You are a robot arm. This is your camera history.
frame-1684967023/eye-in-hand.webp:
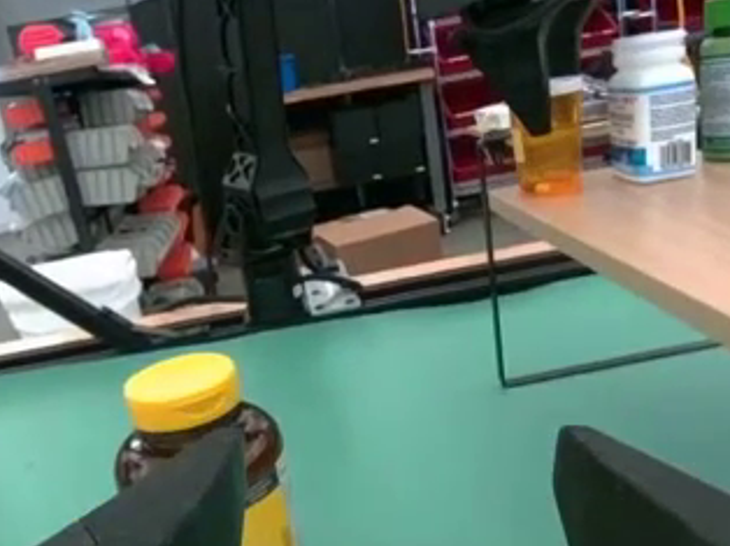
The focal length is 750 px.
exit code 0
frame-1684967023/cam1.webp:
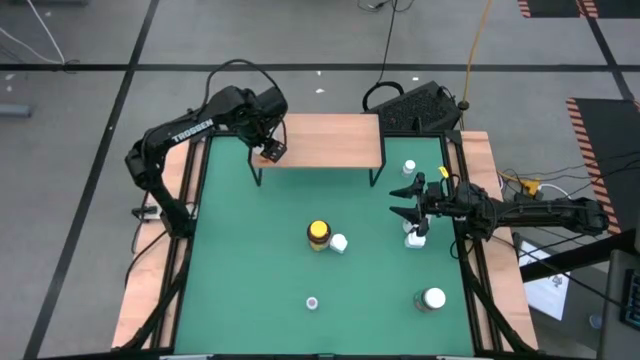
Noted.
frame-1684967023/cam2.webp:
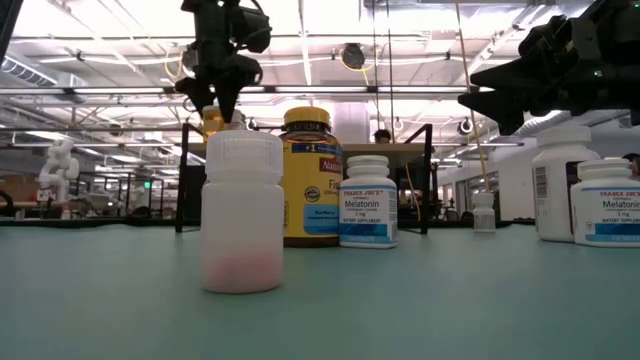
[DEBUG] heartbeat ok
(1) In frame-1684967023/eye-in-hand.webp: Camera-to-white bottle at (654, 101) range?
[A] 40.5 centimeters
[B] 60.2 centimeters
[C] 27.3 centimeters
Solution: A
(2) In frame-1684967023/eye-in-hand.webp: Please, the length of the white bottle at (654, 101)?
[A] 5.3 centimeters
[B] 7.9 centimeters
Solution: B
